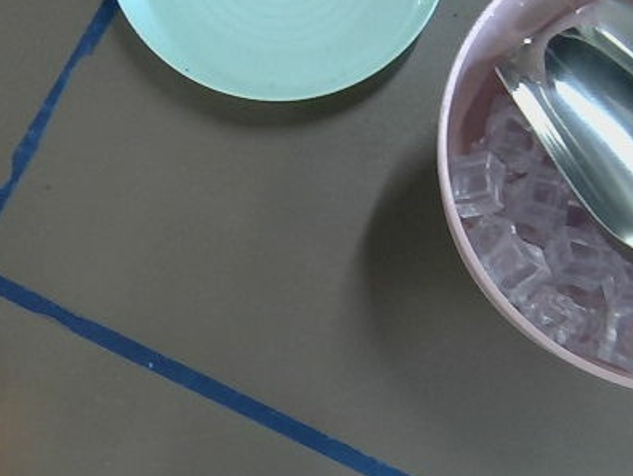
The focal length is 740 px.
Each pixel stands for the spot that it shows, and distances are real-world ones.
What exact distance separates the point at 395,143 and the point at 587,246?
0.387ft

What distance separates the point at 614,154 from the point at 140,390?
253 mm

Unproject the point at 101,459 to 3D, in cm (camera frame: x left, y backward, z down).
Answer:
(10.9, -37.3, 11.2)

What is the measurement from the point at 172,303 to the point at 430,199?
148 millimetres

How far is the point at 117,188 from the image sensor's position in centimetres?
40.0

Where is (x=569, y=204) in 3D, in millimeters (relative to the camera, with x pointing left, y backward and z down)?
(-119, -347, -16)

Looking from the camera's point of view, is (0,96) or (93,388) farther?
(0,96)

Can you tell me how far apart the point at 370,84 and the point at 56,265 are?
0.195 meters

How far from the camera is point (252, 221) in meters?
0.397

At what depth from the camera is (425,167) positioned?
0.403 m

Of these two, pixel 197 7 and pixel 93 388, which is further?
pixel 197 7

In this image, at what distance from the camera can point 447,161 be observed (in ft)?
1.063

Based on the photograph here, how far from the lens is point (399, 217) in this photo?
39.8 cm

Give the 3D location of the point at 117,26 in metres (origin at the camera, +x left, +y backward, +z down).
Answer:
(0.110, -0.419, -0.117)

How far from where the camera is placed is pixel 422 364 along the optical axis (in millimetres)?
383

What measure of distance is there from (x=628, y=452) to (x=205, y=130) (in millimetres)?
280

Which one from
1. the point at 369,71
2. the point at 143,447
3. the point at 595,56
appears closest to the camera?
the point at 595,56

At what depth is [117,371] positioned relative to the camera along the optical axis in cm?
38.2

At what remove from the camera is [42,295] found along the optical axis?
0.389 meters

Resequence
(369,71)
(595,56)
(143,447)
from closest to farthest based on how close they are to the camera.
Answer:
(595,56)
(143,447)
(369,71)

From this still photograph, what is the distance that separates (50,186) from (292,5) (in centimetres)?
16.5

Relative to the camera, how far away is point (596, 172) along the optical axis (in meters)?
0.311
